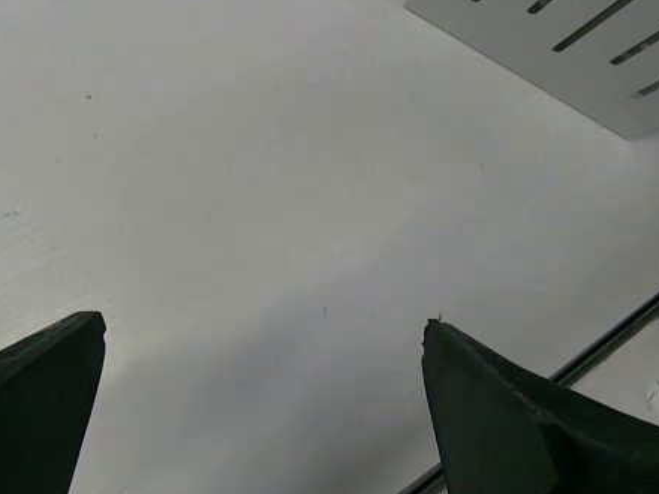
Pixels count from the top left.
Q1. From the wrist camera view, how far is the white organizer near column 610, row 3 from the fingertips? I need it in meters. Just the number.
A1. 0.297

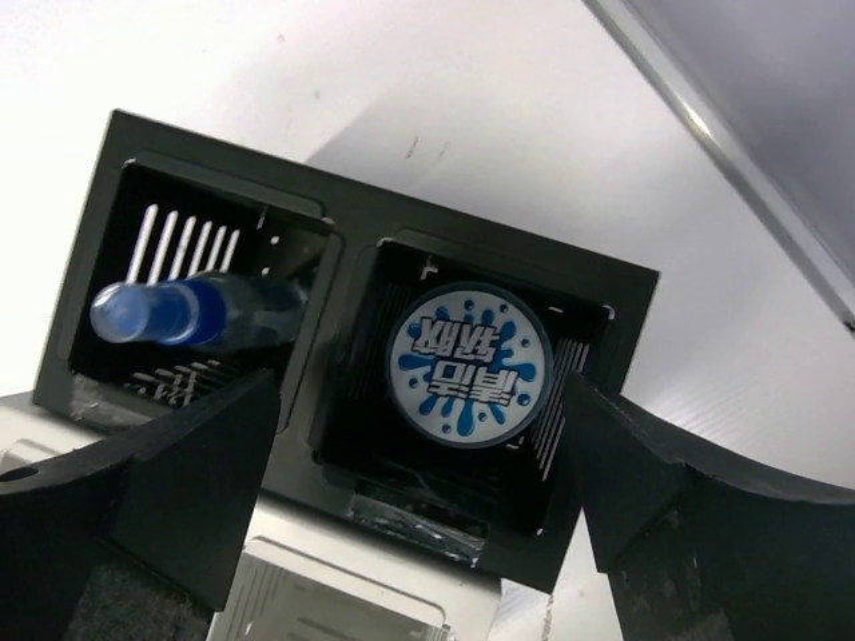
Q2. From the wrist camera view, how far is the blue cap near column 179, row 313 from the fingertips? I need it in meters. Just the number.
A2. 0.079

